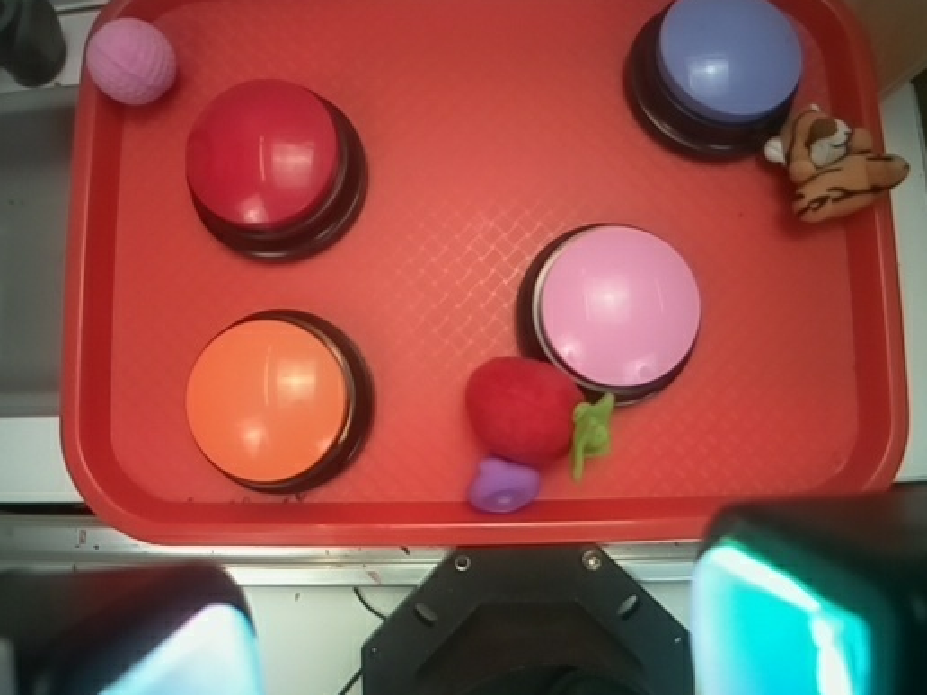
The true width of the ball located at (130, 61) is 4.2cm.
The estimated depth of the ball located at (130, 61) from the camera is 26.2cm.
